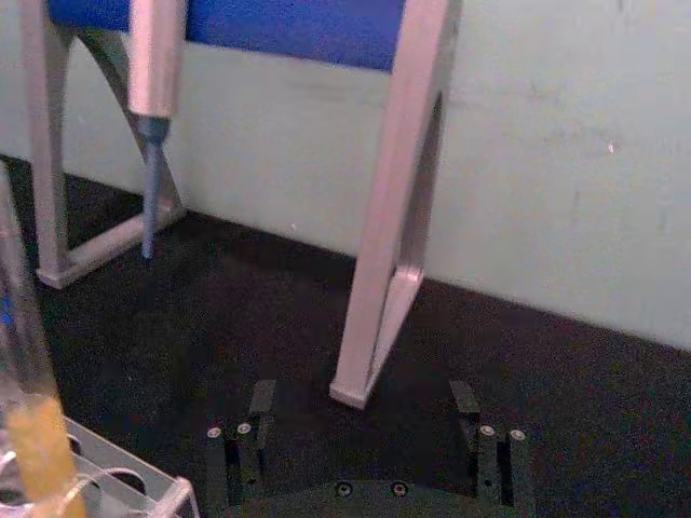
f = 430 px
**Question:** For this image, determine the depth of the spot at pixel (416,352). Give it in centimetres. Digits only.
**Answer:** 33.3

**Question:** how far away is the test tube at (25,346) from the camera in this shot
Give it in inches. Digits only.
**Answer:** 5.9

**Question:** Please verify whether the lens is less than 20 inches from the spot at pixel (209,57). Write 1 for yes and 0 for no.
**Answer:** 1

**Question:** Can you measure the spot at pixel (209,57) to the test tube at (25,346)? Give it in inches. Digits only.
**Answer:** 13.1

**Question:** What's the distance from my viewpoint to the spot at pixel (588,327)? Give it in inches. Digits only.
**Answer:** 14.7

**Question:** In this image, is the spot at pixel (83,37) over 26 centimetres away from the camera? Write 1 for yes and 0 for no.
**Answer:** 1

